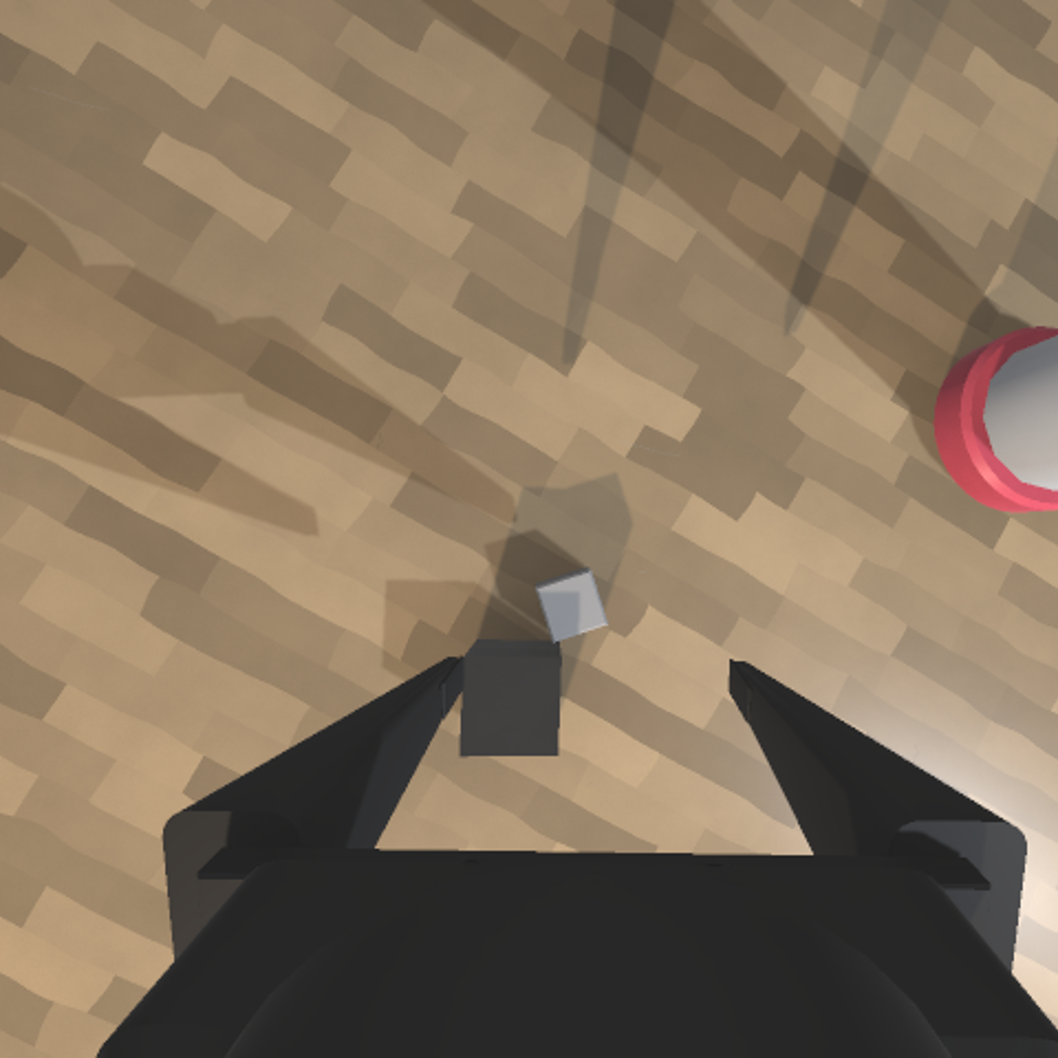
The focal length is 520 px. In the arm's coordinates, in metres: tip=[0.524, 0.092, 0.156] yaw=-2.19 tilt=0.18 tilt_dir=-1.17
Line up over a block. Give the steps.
Block: at (571, 605)
Where the gripper would land: (581, 635)
Offset right in the picture ≈ -0.006 m
Offset up in the picture ≈ 0.017 m
Picture right, in the arm's axes = (cos(yaw), sin(yaw)) = (cos(-2.19), sin(-2.19)) = (-0.580, -0.814)
Picture up, in the arm's axes = (-sin(yaw), cos(yaw)) = (0.814, -0.580)
Move = offset right × picture right + offset up × picture up = -0.006 × (-0.580, -0.814) + 0.017 × (0.814, -0.580) = (0.017, -0.005) m
New position = tip + move = (0.524, 0.092) + (0.017, -0.005) = (0.541, 0.087) m
Distance to move = √(0.017² + (-0.005)²) = 0.018 m
Lined up to begin with (within 0.02 m)? 0.018 < 0.02, so yes
